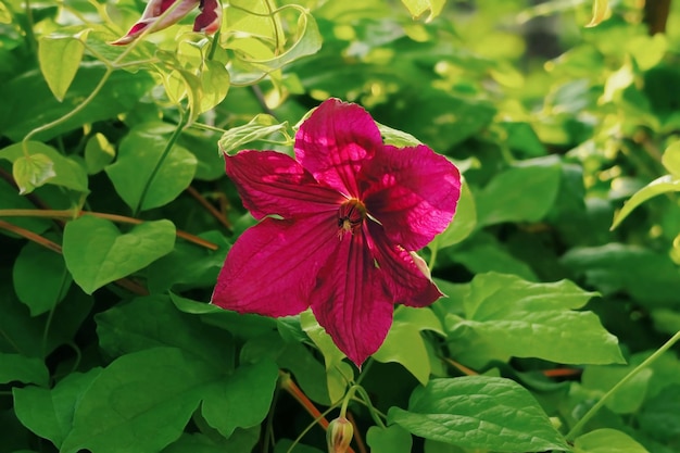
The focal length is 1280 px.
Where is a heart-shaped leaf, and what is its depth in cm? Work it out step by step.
Position in the image: (112, 249)
Opposite edges: (64, 259), (174, 238)
Apparent size = sqrt((174 - 64)**2 + (259 - 238)**2) = 112 px
True size ~ 5.4 cm
Distance = focal length * true size / apparent size = 1280 * 5.4 / 112 = 61.7 cm
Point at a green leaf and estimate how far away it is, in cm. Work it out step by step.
Position in the image: (528, 323)
Opposite edges: (448, 316), (615, 338)
Apparent size = sqrt((615 - 448)**2 + (338 - 316)**2) = 168 px
True size ~ 8.6 cm
Distance = focal length * true size / apparent size = 1280 * 8.6 / 168 = 65.5 cm
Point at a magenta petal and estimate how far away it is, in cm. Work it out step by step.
Position in the image: (353, 300)
Opposite edges: (345, 235), (360, 365)
Apparent size = sqrt((360 - 345)**2 + (365 - 235)**2) = 131 px
True size ~ 6.0 cm
Distance = focal length * true size / apparent size = 1280 * 6.0 / 131 = 58.6 cm
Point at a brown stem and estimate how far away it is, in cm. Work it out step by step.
Position in the image: (209, 208)
Opposite edges: (188, 187), (230, 228)
Apparent size = sqrt((230 - 188)**2 + (228 - 187)**2) = 59 px
True size ~ 3.4 cm
Distance = focal length * true size / apparent size = 1280 * 3.4 / 59 = 73.8 cm
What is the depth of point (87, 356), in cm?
66.6
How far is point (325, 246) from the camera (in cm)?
59.6
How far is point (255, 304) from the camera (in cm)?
57.5
